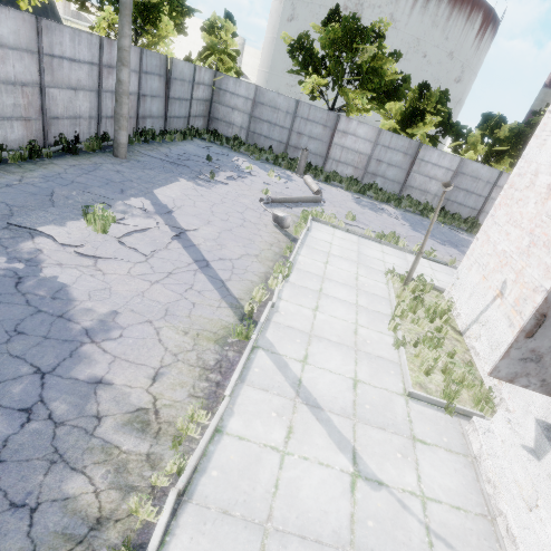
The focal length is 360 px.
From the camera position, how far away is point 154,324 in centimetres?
646

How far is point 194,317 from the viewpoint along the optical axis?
6.92m

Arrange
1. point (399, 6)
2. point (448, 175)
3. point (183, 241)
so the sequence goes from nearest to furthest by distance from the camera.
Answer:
point (183, 241), point (448, 175), point (399, 6)

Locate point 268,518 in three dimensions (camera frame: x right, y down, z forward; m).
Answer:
(-0.08, 2.77, 3.88)

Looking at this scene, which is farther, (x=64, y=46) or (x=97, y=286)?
(x=64, y=46)

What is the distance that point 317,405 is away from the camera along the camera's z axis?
18.4ft

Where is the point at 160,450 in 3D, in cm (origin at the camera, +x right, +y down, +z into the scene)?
(-140, 215, 435)

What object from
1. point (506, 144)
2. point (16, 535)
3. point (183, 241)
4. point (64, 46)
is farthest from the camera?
point (506, 144)

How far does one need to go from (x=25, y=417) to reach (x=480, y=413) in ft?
23.2

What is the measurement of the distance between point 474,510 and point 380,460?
141 centimetres

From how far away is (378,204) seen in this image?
21177 mm

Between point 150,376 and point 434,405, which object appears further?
point 434,405

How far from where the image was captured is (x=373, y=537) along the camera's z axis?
3920 millimetres

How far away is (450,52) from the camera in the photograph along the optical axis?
76.4m

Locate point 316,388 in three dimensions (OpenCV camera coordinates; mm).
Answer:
(714, 1957, 5950)

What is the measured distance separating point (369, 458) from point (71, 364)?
448cm

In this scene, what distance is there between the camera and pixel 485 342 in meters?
7.86

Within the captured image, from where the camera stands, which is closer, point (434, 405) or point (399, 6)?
point (434, 405)

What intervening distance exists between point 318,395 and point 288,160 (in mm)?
20786

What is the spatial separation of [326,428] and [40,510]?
350 cm

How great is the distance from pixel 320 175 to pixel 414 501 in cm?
2190

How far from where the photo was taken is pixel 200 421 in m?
4.83

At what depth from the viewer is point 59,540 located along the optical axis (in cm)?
334
